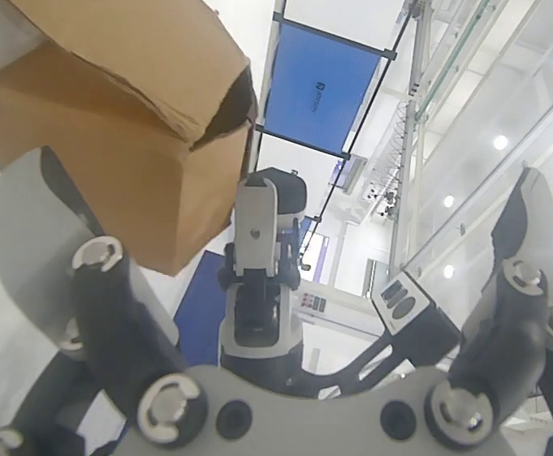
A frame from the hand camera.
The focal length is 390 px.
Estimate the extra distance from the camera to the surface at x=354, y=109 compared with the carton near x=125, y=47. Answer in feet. 11.8 feet
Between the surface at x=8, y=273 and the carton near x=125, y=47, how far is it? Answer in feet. 0.3 feet
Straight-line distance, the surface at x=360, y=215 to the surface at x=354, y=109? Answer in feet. 11.9 feet
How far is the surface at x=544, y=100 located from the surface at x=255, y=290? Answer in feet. 19.2 feet
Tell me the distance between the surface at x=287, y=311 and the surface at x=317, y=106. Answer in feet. 12.6 feet
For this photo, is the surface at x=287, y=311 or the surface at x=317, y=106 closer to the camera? The surface at x=287, y=311
